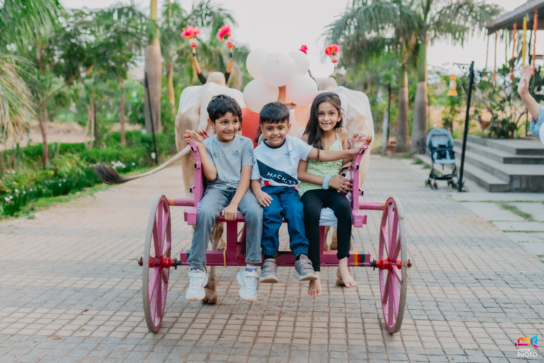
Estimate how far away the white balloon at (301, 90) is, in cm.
486.7
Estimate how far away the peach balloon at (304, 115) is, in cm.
502.0
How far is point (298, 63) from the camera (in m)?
5.207
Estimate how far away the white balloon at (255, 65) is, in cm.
514.8
